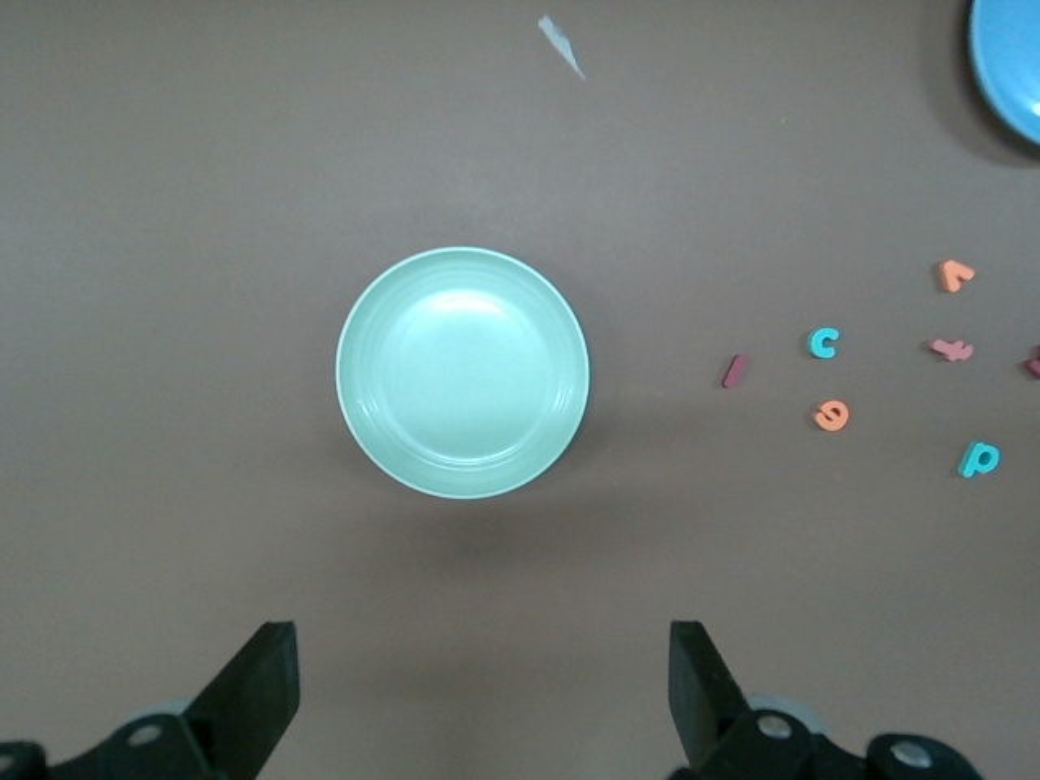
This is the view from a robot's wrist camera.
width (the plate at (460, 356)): 20 cm.
